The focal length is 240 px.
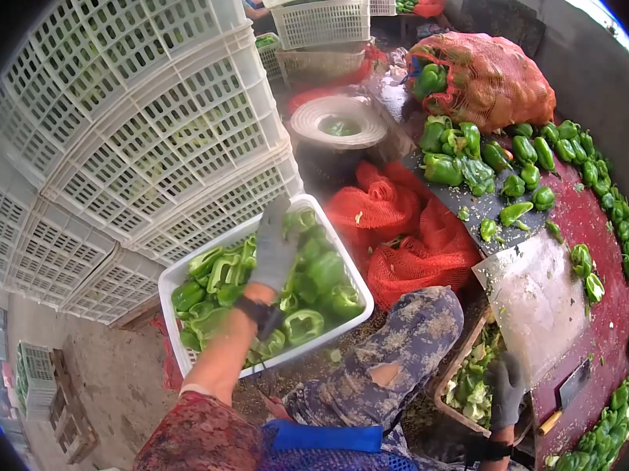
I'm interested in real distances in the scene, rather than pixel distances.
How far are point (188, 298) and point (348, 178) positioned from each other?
0.64 metres

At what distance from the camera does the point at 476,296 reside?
49.2 cm

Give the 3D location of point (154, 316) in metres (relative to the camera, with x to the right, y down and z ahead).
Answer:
(-0.644, 0.311, 0.775)

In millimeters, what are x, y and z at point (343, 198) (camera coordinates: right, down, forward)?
(89, -113, 732)

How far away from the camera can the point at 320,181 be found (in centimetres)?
90.6

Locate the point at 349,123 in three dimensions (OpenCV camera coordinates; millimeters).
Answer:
(123, -404, 797)

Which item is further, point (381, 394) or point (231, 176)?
point (231, 176)

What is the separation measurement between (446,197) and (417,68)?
407 mm

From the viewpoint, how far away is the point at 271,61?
1.20m

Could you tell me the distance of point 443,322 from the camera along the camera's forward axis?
0.953 feet

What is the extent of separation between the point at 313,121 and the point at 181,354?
854mm

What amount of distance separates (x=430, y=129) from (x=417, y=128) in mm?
86

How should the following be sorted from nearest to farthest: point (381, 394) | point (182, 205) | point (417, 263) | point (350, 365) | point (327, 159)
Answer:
1. point (381, 394)
2. point (350, 365)
3. point (182, 205)
4. point (417, 263)
5. point (327, 159)

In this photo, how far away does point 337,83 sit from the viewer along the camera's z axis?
1087mm

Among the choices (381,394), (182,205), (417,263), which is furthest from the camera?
(417,263)

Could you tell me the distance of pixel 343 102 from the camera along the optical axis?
2.760 feet

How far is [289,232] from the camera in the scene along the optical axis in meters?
0.43

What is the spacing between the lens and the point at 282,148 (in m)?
0.51

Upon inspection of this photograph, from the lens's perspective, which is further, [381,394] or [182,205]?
[182,205]

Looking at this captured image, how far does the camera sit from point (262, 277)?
399 millimetres

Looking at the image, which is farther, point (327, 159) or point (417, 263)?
point (327, 159)

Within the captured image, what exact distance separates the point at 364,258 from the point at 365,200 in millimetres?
203

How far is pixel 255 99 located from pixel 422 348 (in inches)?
19.31
